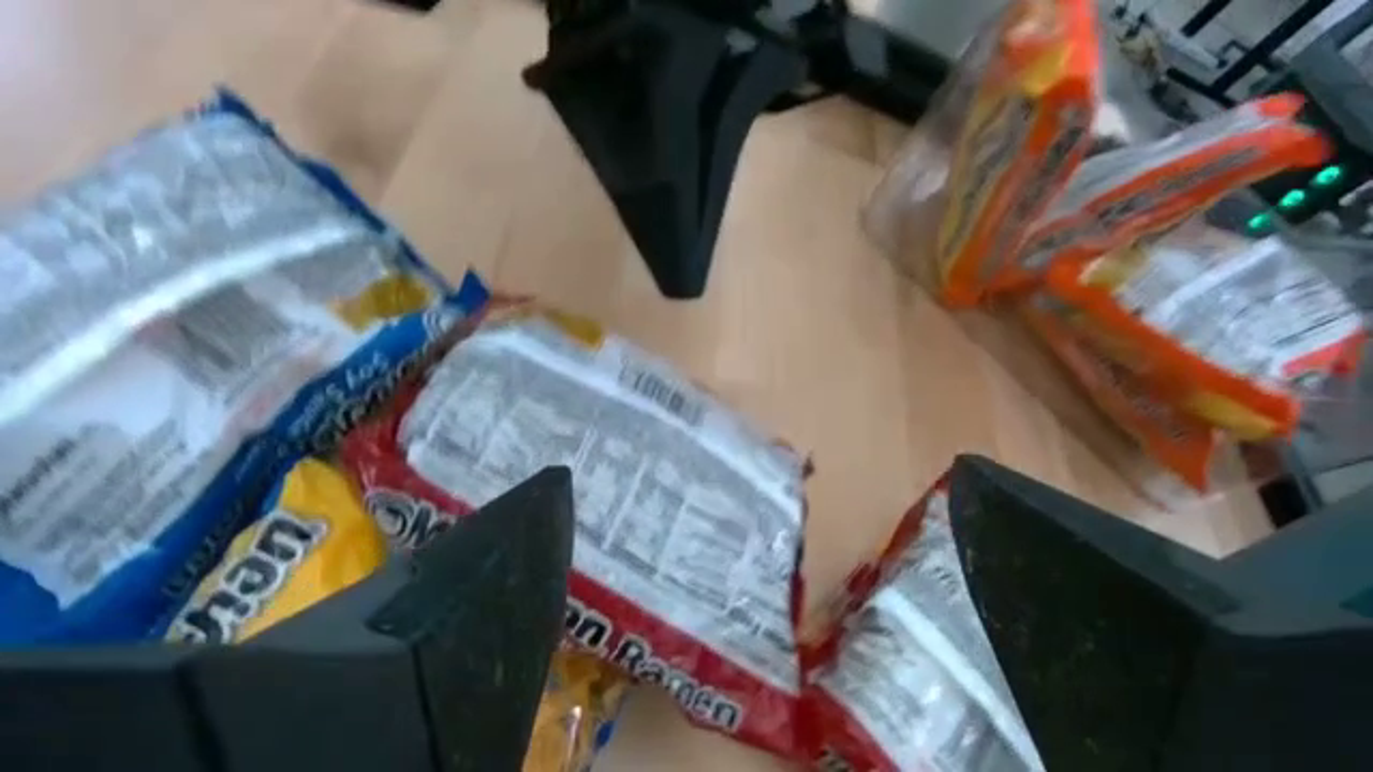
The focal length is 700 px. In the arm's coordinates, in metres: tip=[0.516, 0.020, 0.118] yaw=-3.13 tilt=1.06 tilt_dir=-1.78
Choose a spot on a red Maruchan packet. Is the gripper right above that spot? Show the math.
Red Maruchan packet: pixel (541, 395)
Spot straight below the gripper: (619, 640)
Offset right in the image ≈ -0.027 m
Offset up in the image ≈ 0.060 m
Image right, in the arm's axes = (cos(yaw), sin(yaw)) = (cos(-3.13), sin(-3.13)) = (-1.000, -0.012)
Image up, in the arm's axes = (-sin(yaw), cos(yaw)) = (0.012, -1.000)
Move = offset right × image right + offset up × image up = -0.027 × (-1.000, -0.012) + 0.060 × (0.012, -1.000) = (0.028, -0.060) m
New position = tip + move = (0.516, 0.020) + (0.028, -0.060) = (0.544, -0.040) m
Length of the move = √(0.028² + (-0.060)²) = 0.066 m
Lined up (within 0.02 m)? 0.066 ≥ 0.02, so no
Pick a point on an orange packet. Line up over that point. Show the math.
Orange packet: pixel (1022, 140)
Spot straight below the gripper: (619, 640)
Offset right in the image ≈ 0.158 m
Offset up in the image ≈ 0.225 m
Image right, in the arm's axes = (cos(yaw), sin(yaw)) = (cos(-3.13), sin(-3.13)) = (-1.000, -0.012)
Image up, in the arm's axes = (-sin(yaw), cos(yaw)) = (0.012, -1.000)
Move = offset right × image right + offset up × image up = 0.158 × (-1.000, -0.012) + 0.225 × (0.012, -1.000) = (-0.155, -0.227) m
New position = tip + move = (0.516, 0.020) + (-0.155, -0.227) = (0.361, -0.207) m
Length of the move = √((-0.155)² + (-0.227)²) = 0.275 m
Lined up already (within 0.02 m)? 0.275 ≥ 0.02, so no
